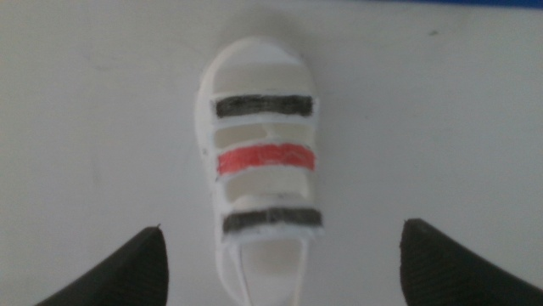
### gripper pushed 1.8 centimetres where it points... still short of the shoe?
yes

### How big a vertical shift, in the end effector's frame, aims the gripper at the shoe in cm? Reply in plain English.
Nudge it 1.0 centimetres up.

